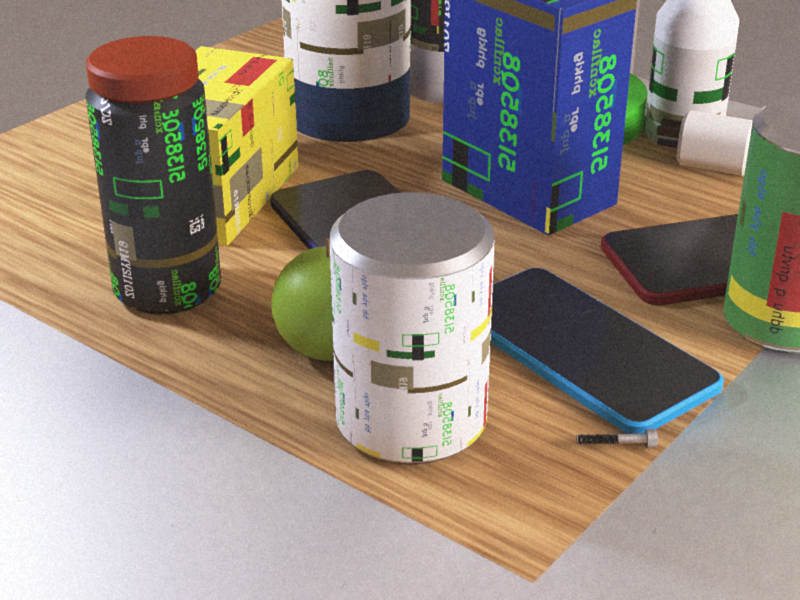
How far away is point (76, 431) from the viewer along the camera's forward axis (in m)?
0.649

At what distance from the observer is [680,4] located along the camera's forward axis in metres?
0.868

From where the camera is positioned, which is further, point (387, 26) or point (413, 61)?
point (413, 61)

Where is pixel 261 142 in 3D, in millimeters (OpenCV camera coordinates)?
(-86, -97, 820)

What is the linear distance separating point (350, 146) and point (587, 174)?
18.5 centimetres

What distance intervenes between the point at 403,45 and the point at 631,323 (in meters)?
0.296

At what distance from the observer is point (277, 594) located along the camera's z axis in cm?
55.6

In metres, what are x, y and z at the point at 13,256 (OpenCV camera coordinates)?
(-0.230, -0.026, 0.790)

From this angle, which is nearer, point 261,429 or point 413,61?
point 261,429

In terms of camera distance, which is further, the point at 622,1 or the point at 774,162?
the point at 622,1

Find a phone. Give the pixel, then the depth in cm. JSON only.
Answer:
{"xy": [596, 353], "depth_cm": 68.9}

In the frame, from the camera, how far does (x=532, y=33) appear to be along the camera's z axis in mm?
756

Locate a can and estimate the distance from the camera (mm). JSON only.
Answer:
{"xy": [411, 325], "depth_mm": 579}

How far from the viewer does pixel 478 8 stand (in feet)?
2.571

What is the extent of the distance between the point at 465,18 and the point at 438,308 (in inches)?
11.01

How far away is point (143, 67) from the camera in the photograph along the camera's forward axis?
2.185 feet

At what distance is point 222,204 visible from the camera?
0.783 m

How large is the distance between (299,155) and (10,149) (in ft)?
0.654

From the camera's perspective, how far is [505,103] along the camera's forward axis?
31.30 inches
